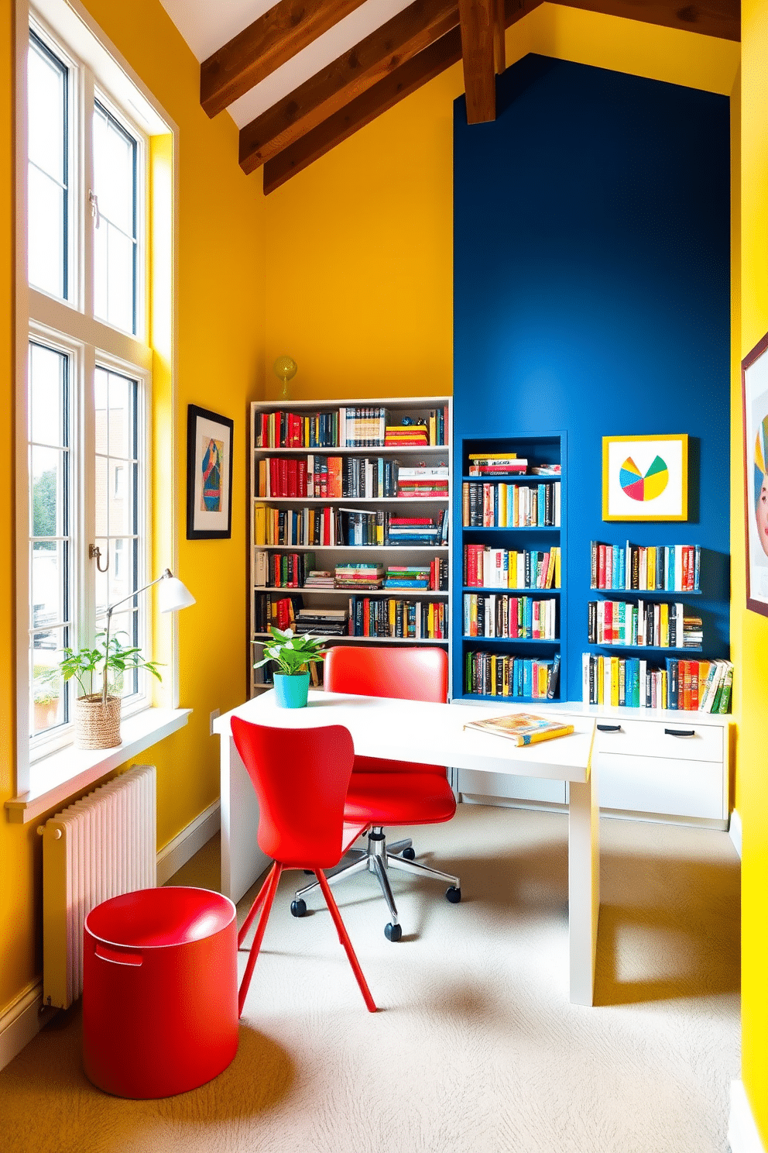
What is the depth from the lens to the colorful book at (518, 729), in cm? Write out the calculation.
Edges: (464, 726), (573, 731)
Real span across the line of sight ≈ 38.5 cm
Span in the image = √((573 − 464)² + (731 − 726)²) = 109 px
Focal length ≈ 750 px
Depth = focal length × real span / span in the image = 750 × 38.5 / 109 = 264.9 cm
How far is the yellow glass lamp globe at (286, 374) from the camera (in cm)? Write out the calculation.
Edges: (288, 355), (279, 398)
Real span across the line of sight ≈ 25.9 cm
Span in the image = √((288 − 279)² + (398 − 355)²) = 44 px
Depth = focal length × real span / span in the image = 750 × 25.9 / 44 = 441.5 cm
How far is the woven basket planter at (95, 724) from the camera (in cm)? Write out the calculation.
Edges: (97, 693), (97, 749)
Real span across the line of sight ≈ 19.3 cm
Span in the image = 749 − 693 = 56 px
Depth = focal length × real span / span in the image = 750 × 19.3 / 56 = 258.5 cm
